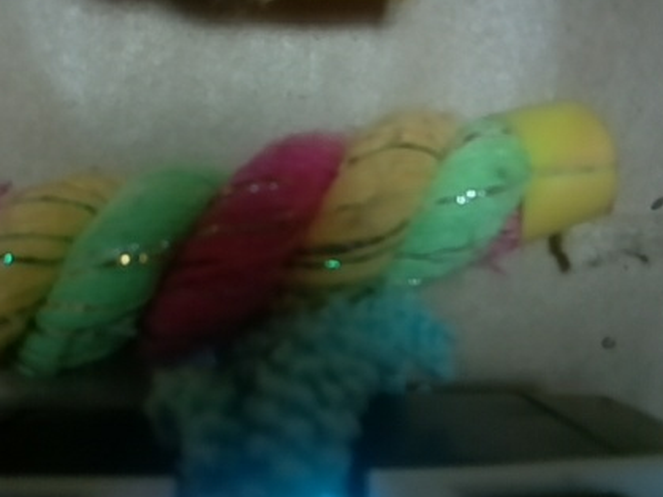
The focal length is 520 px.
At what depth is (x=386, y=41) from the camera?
0.052 m

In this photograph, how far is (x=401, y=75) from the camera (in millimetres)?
53

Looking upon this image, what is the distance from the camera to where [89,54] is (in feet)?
0.151

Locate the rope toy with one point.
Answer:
[168, 258]

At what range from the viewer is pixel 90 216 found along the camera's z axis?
3.8 centimetres

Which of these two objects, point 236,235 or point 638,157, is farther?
point 638,157

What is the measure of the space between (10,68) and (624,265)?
0.220 feet

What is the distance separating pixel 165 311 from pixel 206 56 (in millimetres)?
26

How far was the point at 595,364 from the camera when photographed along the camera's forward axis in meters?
0.063

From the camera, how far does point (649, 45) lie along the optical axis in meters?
0.058

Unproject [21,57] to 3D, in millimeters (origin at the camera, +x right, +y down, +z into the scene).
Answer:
(-29, -18, 44)

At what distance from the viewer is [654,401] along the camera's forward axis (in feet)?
0.213

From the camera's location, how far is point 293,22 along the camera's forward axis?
0.050 metres

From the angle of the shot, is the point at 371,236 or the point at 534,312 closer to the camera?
the point at 371,236

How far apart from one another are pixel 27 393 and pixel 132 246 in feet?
0.085

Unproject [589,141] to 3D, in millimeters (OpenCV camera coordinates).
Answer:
(23, -9, 48)

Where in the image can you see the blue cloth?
(279,415)

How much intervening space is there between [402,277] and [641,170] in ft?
0.113
